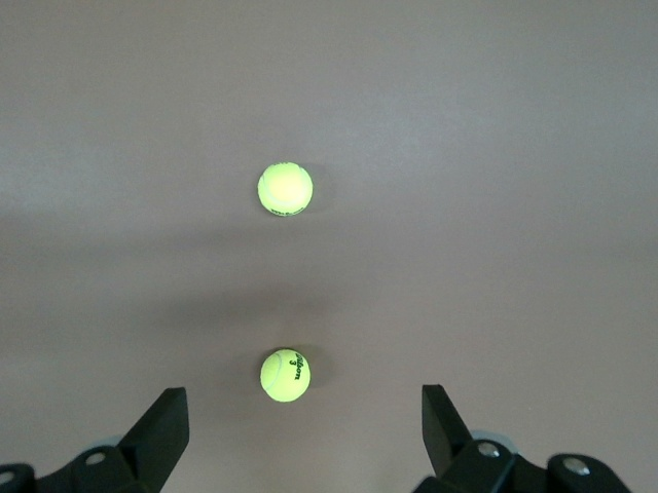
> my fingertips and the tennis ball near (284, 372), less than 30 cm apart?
No.
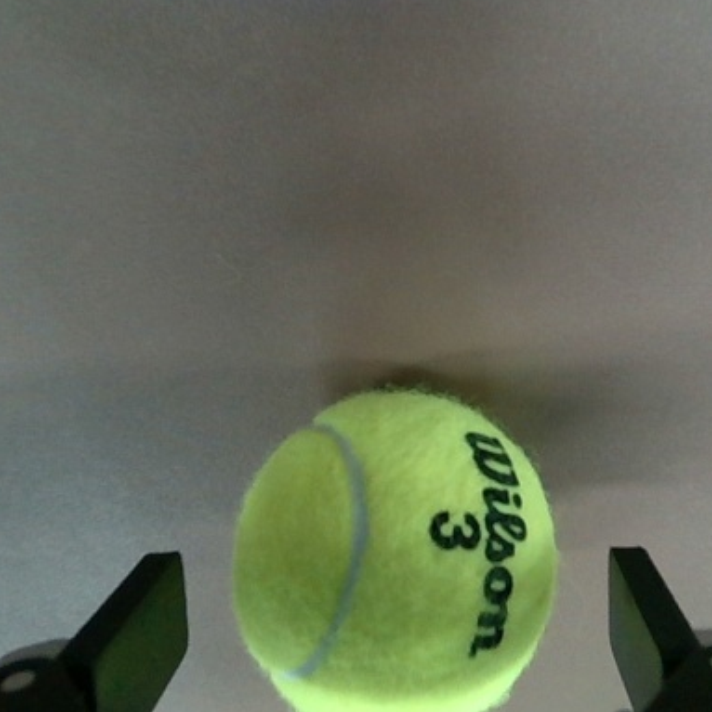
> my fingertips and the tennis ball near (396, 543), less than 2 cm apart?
No.
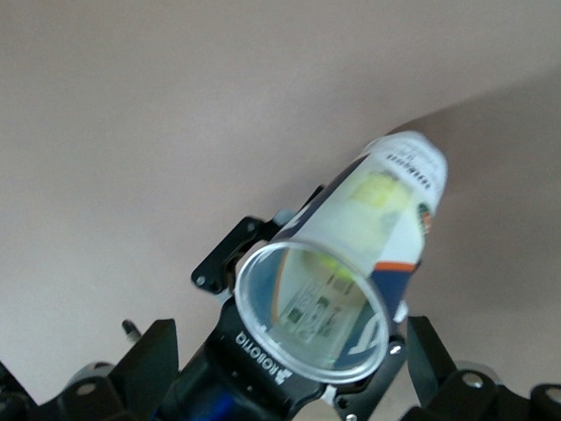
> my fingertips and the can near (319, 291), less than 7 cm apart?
Yes.
